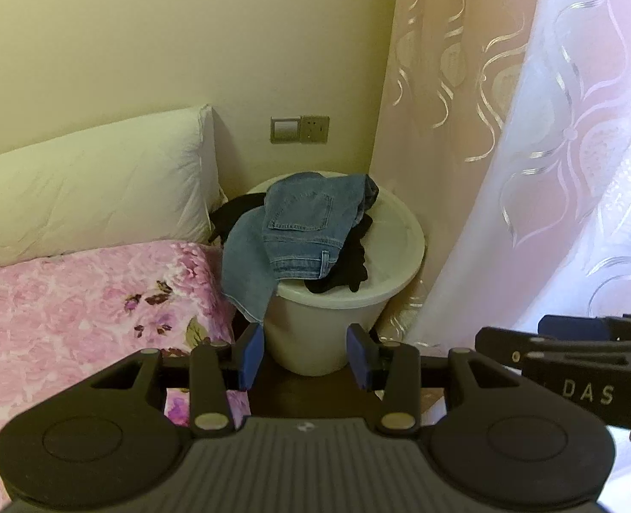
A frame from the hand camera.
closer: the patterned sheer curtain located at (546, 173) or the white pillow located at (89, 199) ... patterned sheer curtain
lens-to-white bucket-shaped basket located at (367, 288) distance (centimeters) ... 65.5
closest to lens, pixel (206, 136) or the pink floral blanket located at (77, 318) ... pink floral blanket located at (77, 318)
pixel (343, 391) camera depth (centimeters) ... 102.5
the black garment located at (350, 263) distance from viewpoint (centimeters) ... 61.7
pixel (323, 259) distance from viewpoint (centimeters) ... 57.5
